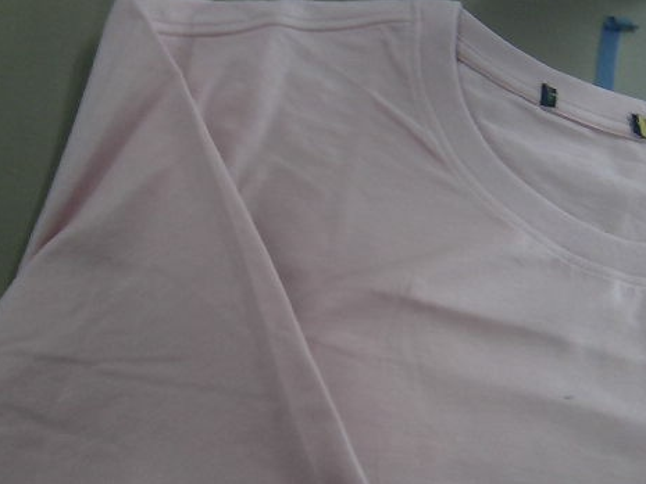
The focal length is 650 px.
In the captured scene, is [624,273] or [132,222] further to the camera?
[624,273]

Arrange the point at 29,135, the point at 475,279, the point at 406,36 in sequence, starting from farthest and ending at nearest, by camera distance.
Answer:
the point at 406,36, the point at 475,279, the point at 29,135

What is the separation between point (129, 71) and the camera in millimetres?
245

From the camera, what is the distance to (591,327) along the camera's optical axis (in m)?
0.259

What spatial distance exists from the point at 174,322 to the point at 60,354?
0.037 m

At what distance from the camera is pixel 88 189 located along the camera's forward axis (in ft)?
0.744

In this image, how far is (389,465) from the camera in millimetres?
222

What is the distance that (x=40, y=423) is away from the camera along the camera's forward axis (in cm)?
20.2

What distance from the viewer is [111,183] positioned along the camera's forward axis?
0.748 ft

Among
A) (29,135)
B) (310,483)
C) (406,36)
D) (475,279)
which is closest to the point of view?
(310,483)

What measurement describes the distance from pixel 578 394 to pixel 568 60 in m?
0.155

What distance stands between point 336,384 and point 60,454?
0.299 feet

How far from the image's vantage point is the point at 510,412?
23.9 cm

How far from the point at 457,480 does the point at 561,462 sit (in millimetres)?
43

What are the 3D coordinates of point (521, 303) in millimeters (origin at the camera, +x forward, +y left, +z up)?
(255, -78, -24)

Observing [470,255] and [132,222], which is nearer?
[132,222]

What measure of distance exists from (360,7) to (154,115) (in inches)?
4.20

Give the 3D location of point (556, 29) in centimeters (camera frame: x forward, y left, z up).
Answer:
(30.6, -11.1, 10.1)

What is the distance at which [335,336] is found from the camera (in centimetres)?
23.2

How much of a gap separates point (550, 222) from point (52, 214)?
19.4 cm

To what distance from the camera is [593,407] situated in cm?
24.8

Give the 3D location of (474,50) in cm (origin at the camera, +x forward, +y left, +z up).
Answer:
(29.0, -6.8, 8.6)

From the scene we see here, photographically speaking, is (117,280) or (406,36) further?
(406,36)
